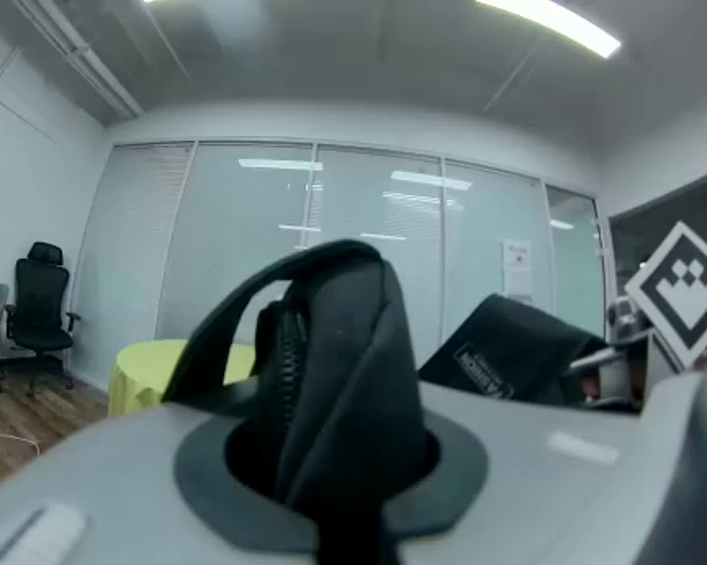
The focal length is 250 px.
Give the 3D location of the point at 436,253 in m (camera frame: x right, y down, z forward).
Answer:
(0.654, -0.222, 1.927)

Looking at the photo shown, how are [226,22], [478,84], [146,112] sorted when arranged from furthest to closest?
[478,84] → [146,112] → [226,22]

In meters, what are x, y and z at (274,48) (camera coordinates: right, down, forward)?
(-0.754, -2.437, 1.798)

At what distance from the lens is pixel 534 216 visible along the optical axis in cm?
207.4

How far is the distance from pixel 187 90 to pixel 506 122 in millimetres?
3456

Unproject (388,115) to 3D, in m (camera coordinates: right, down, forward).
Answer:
(0.370, -1.520, 1.975)

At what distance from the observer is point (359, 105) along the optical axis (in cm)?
194.8

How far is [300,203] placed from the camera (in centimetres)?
182.3

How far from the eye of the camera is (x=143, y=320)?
1.58m

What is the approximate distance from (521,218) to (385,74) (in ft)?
6.37

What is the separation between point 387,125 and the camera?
1.96 metres

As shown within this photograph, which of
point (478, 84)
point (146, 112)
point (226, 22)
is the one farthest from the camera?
point (478, 84)

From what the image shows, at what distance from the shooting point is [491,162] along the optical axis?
2046 millimetres

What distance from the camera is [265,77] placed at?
73.33 inches

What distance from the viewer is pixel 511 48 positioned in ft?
5.64

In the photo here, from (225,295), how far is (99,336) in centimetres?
132.5

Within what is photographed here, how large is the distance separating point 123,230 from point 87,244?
1.611 feet

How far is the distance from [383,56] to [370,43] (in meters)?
0.23

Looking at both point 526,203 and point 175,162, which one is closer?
point 175,162

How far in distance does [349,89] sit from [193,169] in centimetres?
166.9

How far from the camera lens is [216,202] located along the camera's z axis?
1.74 meters

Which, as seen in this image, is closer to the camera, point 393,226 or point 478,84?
point 393,226
